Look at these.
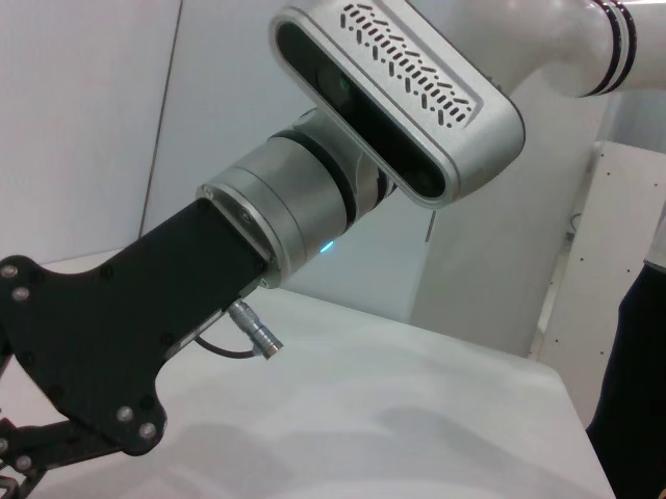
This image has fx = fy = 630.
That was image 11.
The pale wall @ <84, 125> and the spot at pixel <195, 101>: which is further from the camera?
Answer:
the spot at pixel <195, 101>
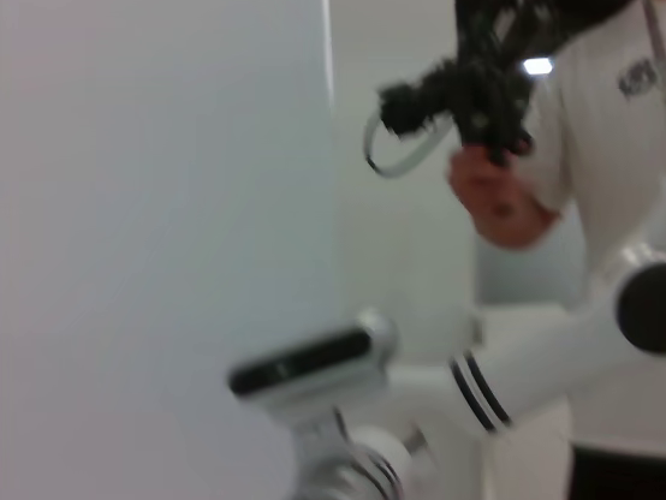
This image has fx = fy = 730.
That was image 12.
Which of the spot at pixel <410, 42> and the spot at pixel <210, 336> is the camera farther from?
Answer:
the spot at pixel <410, 42>
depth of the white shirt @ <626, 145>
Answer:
96.0 cm
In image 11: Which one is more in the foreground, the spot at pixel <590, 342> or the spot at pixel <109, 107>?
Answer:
the spot at pixel <109, 107>
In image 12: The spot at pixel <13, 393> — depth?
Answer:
77.0 cm
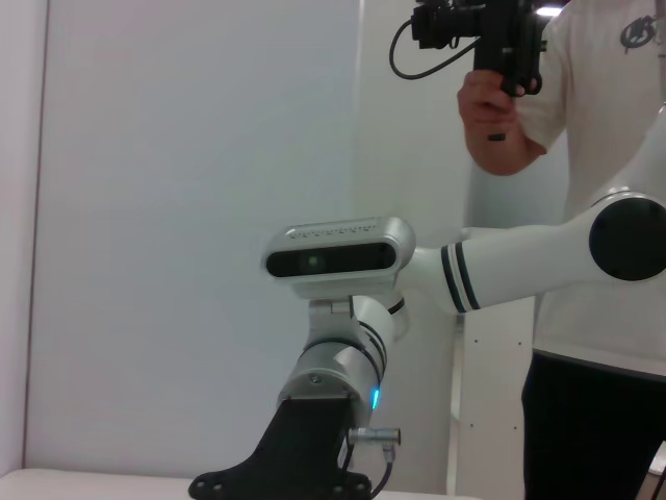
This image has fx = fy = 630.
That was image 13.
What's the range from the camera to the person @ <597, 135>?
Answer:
95.1 cm
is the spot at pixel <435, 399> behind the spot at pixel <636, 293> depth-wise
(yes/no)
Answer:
yes
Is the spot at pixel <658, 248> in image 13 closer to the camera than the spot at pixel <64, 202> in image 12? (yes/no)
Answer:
yes
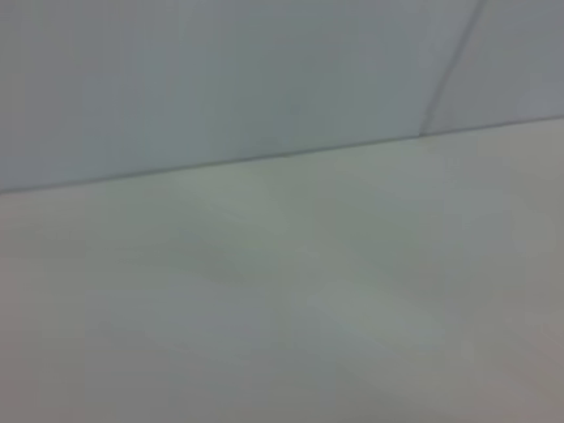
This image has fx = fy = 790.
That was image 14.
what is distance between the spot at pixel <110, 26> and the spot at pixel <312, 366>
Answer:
17.5 cm
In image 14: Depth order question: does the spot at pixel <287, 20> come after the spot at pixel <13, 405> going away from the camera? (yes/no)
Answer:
yes
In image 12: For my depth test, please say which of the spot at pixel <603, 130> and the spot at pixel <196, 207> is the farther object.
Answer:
the spot at pixel <603, 130>
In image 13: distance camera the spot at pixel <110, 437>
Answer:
81.2 cm
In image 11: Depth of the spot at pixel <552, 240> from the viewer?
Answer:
178.0 cm
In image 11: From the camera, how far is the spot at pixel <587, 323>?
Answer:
173.6 cm
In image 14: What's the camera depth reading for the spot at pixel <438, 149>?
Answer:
60.6 cm
